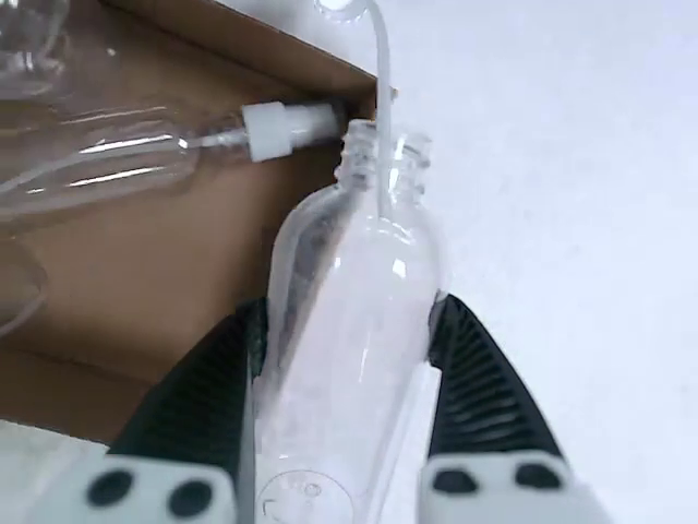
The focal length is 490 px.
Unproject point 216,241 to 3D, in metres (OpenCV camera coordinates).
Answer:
(-0.060, -0.008, 0.234)

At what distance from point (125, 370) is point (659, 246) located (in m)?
0.283

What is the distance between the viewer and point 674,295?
27.6 cm

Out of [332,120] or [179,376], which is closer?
[179,376]

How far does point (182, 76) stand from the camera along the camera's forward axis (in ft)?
0.741

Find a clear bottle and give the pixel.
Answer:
(353, 262)

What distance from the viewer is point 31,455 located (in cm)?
22.2

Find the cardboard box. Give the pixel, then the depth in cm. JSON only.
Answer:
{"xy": [153, 252], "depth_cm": 23.0}

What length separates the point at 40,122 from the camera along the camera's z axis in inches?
8.59

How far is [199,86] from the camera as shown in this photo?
0.227 metres

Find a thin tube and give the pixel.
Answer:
[384, 99]

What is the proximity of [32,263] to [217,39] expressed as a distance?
0.420 feet

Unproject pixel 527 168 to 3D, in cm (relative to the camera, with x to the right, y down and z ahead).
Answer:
(9.4, -4.6, 25.3)

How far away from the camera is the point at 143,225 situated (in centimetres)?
22.8

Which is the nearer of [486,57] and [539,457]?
[539,457]

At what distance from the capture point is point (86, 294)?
0.226 m

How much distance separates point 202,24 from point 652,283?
26.1cm

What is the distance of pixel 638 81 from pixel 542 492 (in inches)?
10.35

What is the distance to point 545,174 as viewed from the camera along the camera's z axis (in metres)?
0.255
